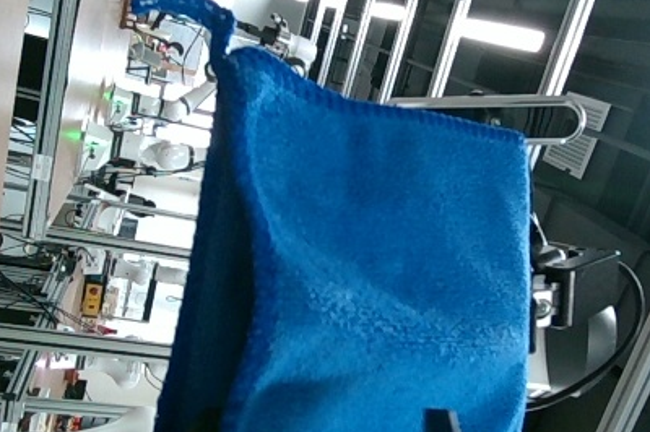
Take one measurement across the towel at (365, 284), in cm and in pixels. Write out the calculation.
Physical size ~ 9.3 cm
Endpoints: (183, 292), (531, 277)
Size in pixels = sqrt((531 - 183)**2 + (292 - 277)**2) = 348 px
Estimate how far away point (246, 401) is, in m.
0.14
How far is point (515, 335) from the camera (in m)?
0.17
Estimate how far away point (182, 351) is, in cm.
15.0
